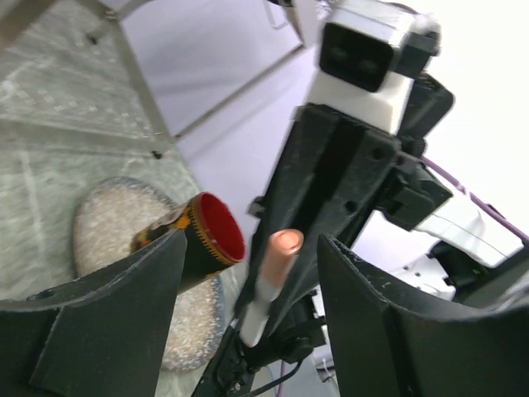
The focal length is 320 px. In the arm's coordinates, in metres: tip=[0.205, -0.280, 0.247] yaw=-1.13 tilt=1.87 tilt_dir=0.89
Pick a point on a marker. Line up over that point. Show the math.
Marker: at (285, 243)
Spot straight below the gripper: (250, 239)
Offset right in the picture ≈ 0.007 m
Offset up in the picture ≈ -0.008 m
Picture right, in the arm's axes = (cos(yaw), sin(yaw)) = (cos(-1.13), sin(-1.13)) = (0.427, -0.904)
Picture up, in the arm's axes = (-sin(yaw), cos(yaw)) = (0.904, 0.427)
Move = offset right × picture right + offset up × picture up = 0.007 × (0.427, -0.904) + (-0.008) × (0.904, 0.427) = (-0.004, -0.010) m
Target = tip + move = (0.205, -0.280) + (-0.004, -0.010) = (0.201, -0.290) m
Length of the move = √((-0.004)² + (-0.010)²) = 0.011 m
Lined up already (within 0.02 m)? 0.011 < 0.02, so yes
